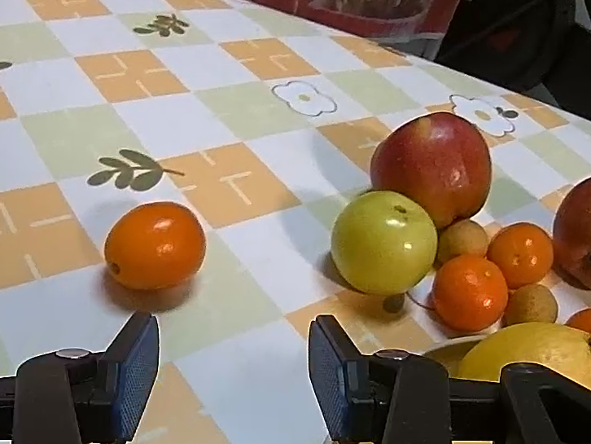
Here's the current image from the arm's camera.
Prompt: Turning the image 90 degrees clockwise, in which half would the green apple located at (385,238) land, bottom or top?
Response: Bottom.

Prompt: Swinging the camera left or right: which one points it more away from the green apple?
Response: Left.

